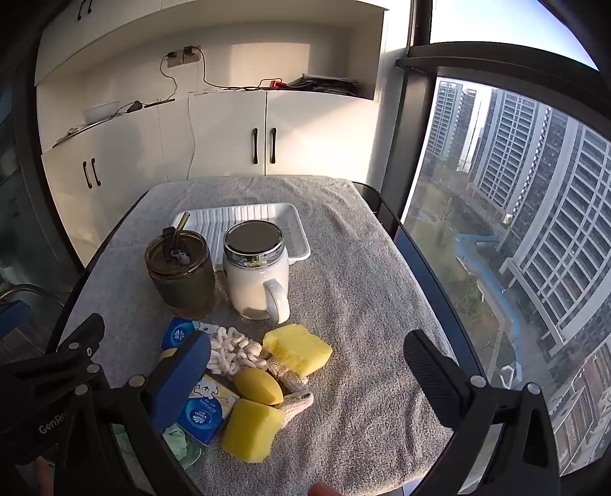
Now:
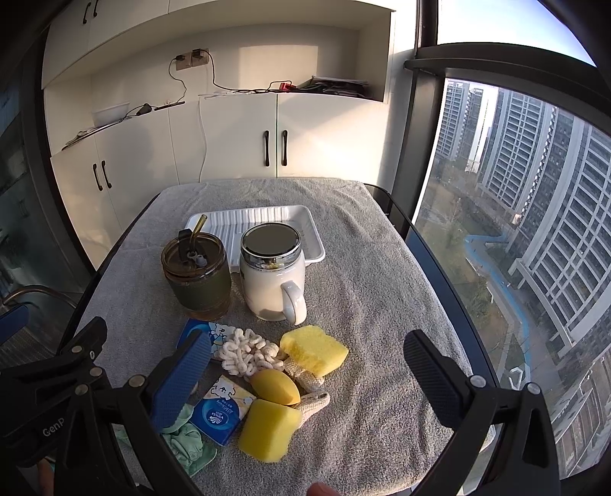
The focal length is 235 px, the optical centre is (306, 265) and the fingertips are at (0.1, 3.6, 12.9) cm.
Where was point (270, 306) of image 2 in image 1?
[254, 304]
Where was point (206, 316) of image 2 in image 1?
[190, 314]
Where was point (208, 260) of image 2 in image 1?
[191, 257]
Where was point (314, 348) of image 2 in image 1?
[297, 347]
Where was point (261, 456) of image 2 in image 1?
[245, 457]
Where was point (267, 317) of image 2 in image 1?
[251, 316]
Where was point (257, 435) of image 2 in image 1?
[240, 435]
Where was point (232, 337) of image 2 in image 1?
[215, 335]
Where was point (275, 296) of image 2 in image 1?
[259, 294]
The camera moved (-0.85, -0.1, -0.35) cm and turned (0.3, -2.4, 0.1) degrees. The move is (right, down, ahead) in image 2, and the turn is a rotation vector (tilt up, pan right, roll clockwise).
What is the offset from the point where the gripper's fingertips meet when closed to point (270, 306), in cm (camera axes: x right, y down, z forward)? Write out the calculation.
Same point in image 1: (254, 304)
Lens distortion: small
Without the rotation = (254, 304) rotated by (-0.3, 2.4, -0.1) degrees = (264, 305)
Parallax in x = 264 - 270 = -6 px, too small to triangulate
Depth ≈ 30.5 cm
Right of the camera ≈ -4.6 cm
Down from the camera ≈ 5.5 cm
Offset = (right, down, depth) - fingertips = (-4.6, 5.5, 30.5) - (0.1, 3.6, 12.9) = (-4.7, 1.9, 17.6) cm
Would the fingertips close on that exact spot? no
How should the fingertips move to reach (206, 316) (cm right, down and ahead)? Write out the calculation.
Same point in image 1: (190, 314)
Lens distortion: too large to triangulate
Depth ≈ 30.5 cm
Right of the camera ≈ -14.1 cm
Down from the camera ≈ 7.2 cm
Offset = (right, down, depth) - fingertips = (-14.1, 7.2, 30.5) - (0.1, 3.6, 12.9) = (-14.2, 3.6, 17.6) cm
Would the fingertips close on that exact spot? no
